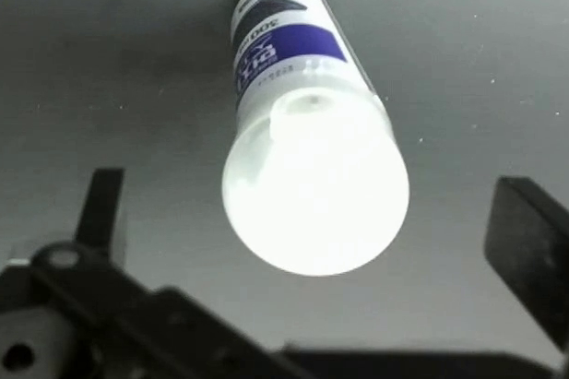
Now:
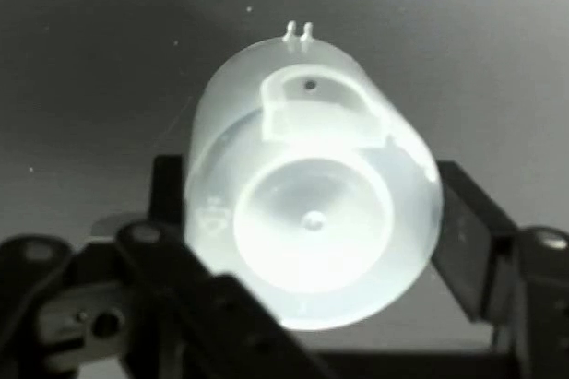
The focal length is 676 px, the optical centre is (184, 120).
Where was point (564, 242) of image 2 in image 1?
on the gripper
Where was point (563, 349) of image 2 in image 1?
on the gripper
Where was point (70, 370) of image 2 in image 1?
on the gripper
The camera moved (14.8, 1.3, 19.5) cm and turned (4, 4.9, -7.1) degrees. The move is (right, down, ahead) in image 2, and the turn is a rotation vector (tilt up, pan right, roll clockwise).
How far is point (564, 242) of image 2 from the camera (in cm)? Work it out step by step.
Same point in image 1: it moves with the camera, so can't triangulate
Estimated depth ~ 12.3 cm
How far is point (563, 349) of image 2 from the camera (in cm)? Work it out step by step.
Same point in image 1: it moves with the camera, so can't triangulate
Estimated depth ~ 8.7 cm
